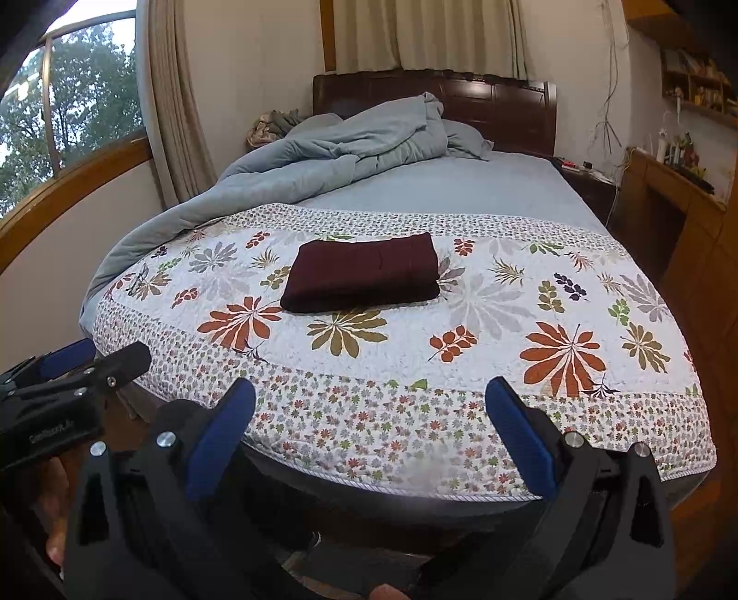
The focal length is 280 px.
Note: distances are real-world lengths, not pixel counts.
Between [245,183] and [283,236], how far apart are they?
41.6 centimetres

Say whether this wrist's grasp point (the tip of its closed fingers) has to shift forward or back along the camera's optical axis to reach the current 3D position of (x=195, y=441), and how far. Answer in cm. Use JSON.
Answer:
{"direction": "back", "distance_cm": 6.3}

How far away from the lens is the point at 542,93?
1.280 meters

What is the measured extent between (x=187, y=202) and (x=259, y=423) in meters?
0.874

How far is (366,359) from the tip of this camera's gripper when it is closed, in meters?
0.316

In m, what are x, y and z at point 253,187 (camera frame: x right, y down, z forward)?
(-0.448, -0.442, 0.948)

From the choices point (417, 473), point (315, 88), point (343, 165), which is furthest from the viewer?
point (315, 88)

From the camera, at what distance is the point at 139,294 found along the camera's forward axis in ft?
1.949

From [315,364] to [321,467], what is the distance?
16.7 cm

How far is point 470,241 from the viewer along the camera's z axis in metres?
0.699

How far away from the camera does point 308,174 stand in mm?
1043

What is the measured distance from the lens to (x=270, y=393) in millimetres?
413

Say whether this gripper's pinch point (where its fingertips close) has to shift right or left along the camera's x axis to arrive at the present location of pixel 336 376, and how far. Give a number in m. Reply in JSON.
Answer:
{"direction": "left", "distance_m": 0.055}

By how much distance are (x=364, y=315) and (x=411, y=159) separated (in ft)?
3.554

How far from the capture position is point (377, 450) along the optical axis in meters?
0.338

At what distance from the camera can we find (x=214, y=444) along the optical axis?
72 mm

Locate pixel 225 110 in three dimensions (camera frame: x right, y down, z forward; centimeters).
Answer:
(-105.1, -139.4, 148.9)

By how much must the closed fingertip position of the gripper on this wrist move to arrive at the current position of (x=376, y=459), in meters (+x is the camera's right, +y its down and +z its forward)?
(0.005, 0.167, 0.201)

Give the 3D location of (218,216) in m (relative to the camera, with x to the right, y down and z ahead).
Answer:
(-0.555, -0.318, 0.889)

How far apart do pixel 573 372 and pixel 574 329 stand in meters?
0.101

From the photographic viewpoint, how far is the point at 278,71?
1.670m

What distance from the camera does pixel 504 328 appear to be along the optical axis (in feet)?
1.507

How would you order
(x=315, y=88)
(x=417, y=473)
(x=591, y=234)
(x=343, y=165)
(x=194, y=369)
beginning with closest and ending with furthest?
(x=417, y=473) < (x=194, y=369) < (x=591, y=234) < (x=343, y=165) < (x=315, y=88)

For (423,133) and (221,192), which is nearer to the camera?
(221,192)

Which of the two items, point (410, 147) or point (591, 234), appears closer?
point (591, 234)

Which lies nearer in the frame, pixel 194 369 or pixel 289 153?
pixel 194 369

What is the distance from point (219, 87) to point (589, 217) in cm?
230.9
